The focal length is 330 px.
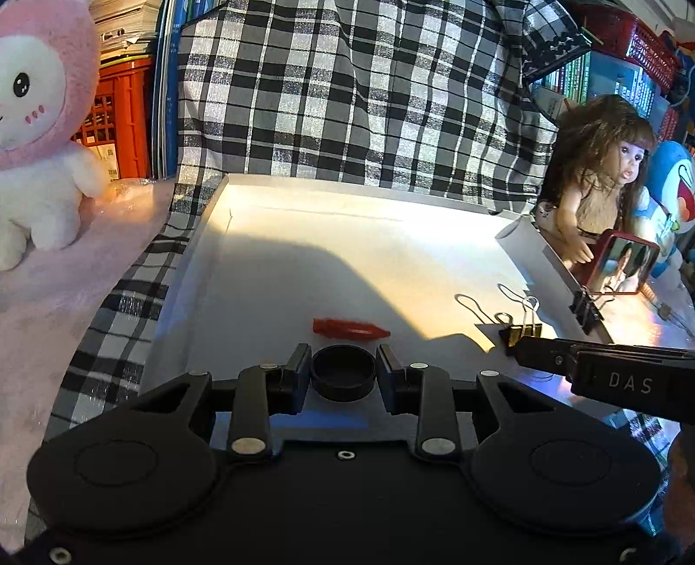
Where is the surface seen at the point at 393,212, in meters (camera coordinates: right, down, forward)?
(0.044, -0.055, 0.292)

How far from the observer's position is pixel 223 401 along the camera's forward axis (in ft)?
0.28

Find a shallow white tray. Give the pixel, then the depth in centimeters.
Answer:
(348,244), 26.1 centimeters

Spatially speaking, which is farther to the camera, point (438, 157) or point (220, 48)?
point (438, 157)

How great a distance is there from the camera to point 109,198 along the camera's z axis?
26.9 centimetres

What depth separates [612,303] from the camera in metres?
0.29

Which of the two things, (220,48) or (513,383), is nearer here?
(513,383)

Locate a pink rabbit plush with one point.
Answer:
(39, 131)

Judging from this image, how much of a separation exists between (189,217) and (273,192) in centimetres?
7.9

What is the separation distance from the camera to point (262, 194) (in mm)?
266

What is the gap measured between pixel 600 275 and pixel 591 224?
0.08 meters

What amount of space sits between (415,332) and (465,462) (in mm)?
156

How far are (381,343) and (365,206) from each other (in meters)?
0.14

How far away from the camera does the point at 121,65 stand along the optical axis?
205mm

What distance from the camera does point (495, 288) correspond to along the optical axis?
25.7 cm

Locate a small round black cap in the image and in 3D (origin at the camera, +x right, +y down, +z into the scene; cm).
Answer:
(343,377), at (-0.1, 5.4, 16.0)

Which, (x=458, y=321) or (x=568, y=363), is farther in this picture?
(x=458, y=321)

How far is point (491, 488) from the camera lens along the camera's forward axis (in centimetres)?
4.3

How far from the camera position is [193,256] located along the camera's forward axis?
18.4 cm

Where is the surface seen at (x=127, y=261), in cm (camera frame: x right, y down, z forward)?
(-16.7, -0.8, 20.9)
